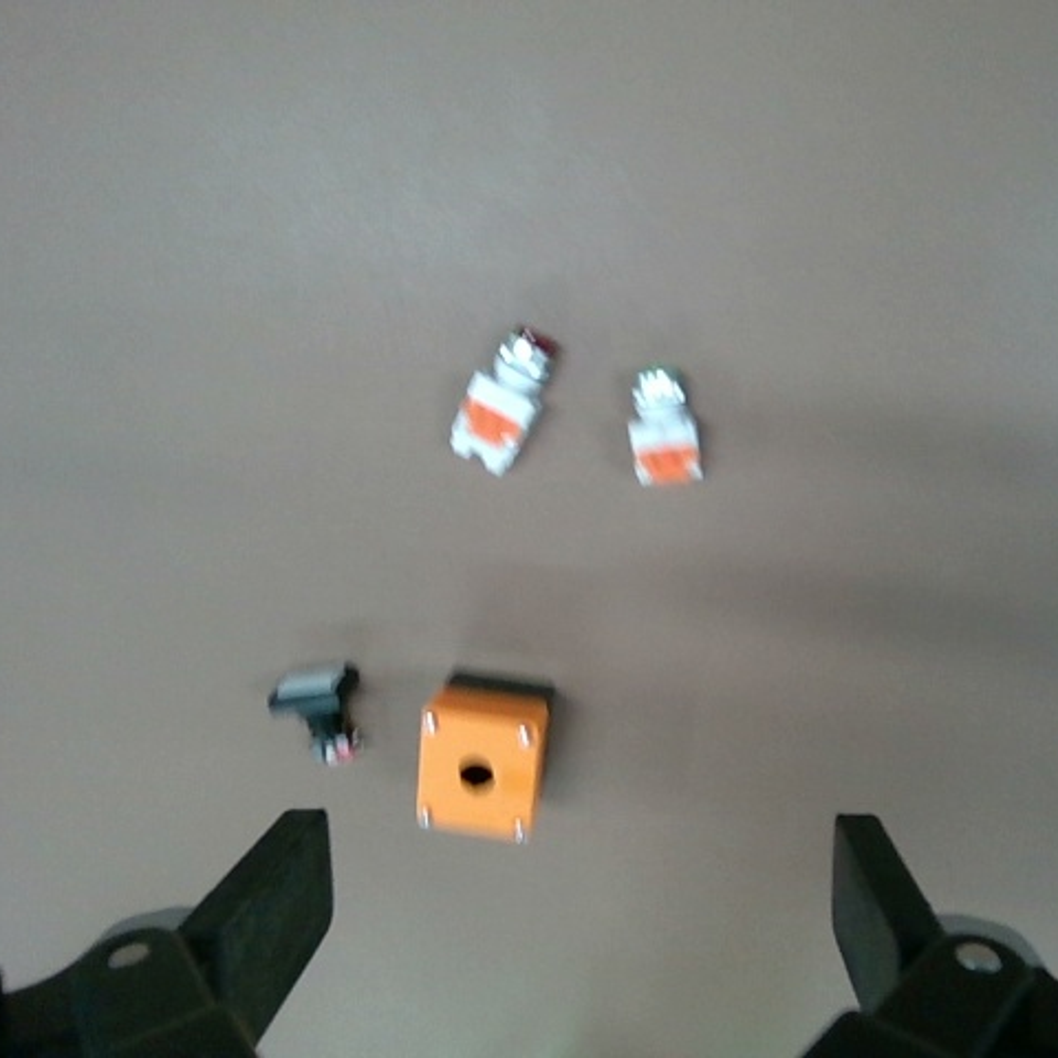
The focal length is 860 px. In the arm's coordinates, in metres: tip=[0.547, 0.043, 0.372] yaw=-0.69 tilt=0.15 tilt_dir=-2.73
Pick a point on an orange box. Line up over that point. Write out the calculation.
Orange box: at (488, 721)
Going straight down, the gripper lands at: (658, 505)
Gap right in the picture ≈ -0.100 m
Gap up in the picture ≈ -0.119 m
Picture right, in the arm's axes = (cos(yaw), sin(yaw)) = (cos(-0.69), sin(-0.69)) = (0.771, -0.637)
Picture up, in the arm's axes = (-sin(yaw), cos(yaw)) = (0.637, 0.771)
Move = gap right × picture right + gap up × picture up = -0.100 × (0.771, -0.637) + (-0.119) × (0.637, 0.771) = (-0.153, -0.028) m
Target = tip + move = (0.547, 0.043) + (-0.153, -0.028) = (0.394, 0.015) m
Distance to move = √((-0.153)² + (-0.028)²) = 0.156 m
Already lined up (within 0.02 m)? 0.156 ≥ 0.02, so no
